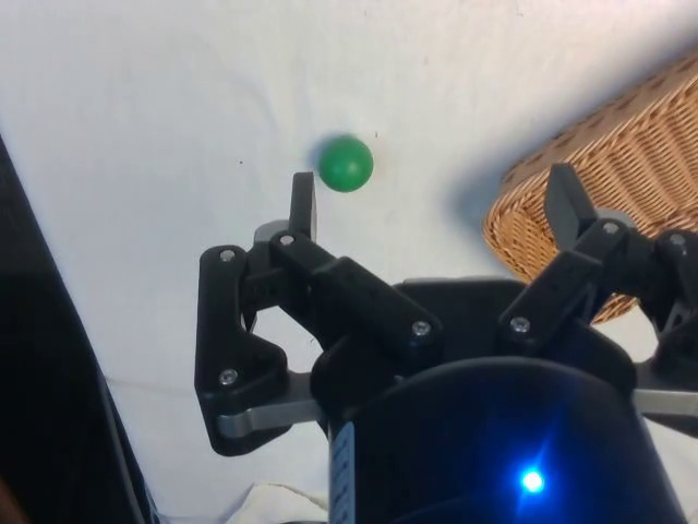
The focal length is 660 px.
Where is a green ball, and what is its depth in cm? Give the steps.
Location: (345, 162)
Opposite edges: (324, 182), (363, 143)
Size in pixels = √((363 - 324)² + (182 - 143)²) = 55 px
Physical size ≈ 4.3 cm
Depth = focal length · physical size / size in pixels = 660 · 4.3 / 55 = 51.6 cm
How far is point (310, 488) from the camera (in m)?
0.888
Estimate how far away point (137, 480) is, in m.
0.866
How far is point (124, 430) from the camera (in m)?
0.787
